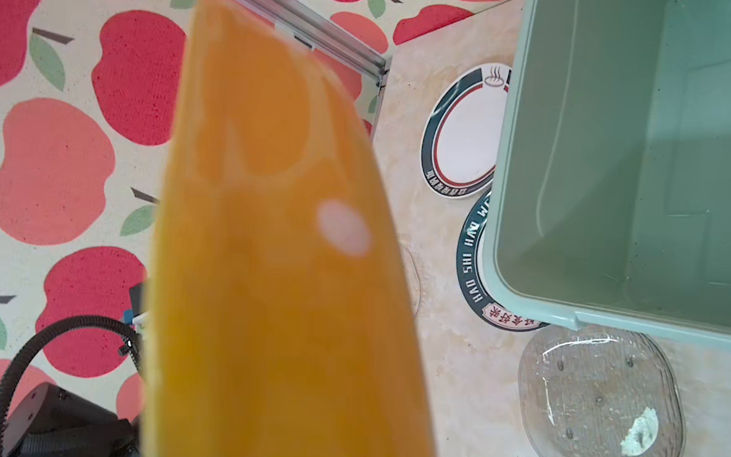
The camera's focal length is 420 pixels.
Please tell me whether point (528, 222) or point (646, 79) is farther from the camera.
Point (646, 79)

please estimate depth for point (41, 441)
10.8 inches

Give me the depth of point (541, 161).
13.3 inches

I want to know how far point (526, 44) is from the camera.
13.4 inches

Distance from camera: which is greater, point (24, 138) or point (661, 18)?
Point (24, 138)

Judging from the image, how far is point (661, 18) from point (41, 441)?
25.5 inches

